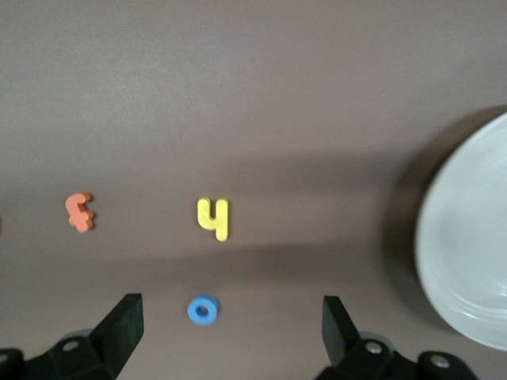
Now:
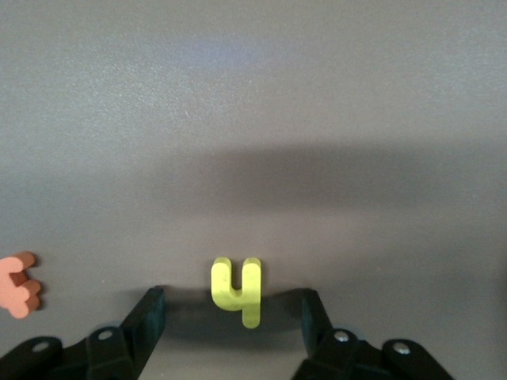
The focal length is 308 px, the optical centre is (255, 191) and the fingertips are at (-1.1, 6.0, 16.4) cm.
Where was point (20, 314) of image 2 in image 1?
[82, 230]
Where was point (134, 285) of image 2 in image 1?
[151, 215]
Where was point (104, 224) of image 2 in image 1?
[133, 177]
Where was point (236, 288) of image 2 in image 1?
[212, 216]
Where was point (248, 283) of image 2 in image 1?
[219, 212]
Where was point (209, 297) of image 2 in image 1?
[196, 221]
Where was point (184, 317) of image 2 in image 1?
[182, 234]
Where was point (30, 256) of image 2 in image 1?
[88, 194]
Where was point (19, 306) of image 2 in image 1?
[82, 224]
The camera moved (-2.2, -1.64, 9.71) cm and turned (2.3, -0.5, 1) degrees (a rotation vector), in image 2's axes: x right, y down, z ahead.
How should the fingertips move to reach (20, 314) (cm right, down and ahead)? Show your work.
Match in image 1: (82, 230)
Lens distortion: small
Without the rotation = (82, 230) rotated by (-2.3, 0.5, -1) degrees = (85, 245)
Disparity in y = 245 - 314 = -69 px
Pixels from centre = 245 - 191 = 54 px
Depth = (focal length * move down - pixels from centre * move ahead) / disparity = (308 * (-1.64) - 54 * 9.71) / (-69) = (-505.12 - 524.34) / (-69) = -1029.46 / (-69) = 14.9 cm
Right of the camera: about -11.5 cm
Down from the camera: about 6.1 cm
Offset = (right, down, depth) - fingertips = (-11.5, 6.1, 14.9) - (-1.1, 6.0, 16.4) = (-10.4, 0.1, -1.5) cm
Would closing now pinch that exact spot? no
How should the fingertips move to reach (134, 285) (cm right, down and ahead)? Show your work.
Match in image 1: (151, 215)
Lens distortion: small
Without the rotation = (151, 215) rotated by (-2.3, 0.5, -1) degrees = (154, 229)
Disparity in y = 229 - 285 = -56 px
Pixels from centre = 229 - 191 = 38 px
Depth = (focal length * move down - pixels from centre * move ahead) / disparity = (308 * (-1.64) - 38 * 9.71) / (-56) = (-505.12 - 368.98) / (-56) = -874.1 / (-56) = 15.6 cm
Right of the camera = (x - centre x) * depth / focal length = (134 - 255) * 15.6 / 308 = -6.1 cm
Down from the camera = (y - centre y) * depth / focal length = (285 - 191) * 15.6 / 308 = 4.8 cm
Offset = (right, down, depth) - fingertips = (-6.1, 4.8, 15.6) - (-1.1, 6.0, 16.4) = (-5.0, -1.2, -0.8) cm
Would closing now pinch that exact spot? no
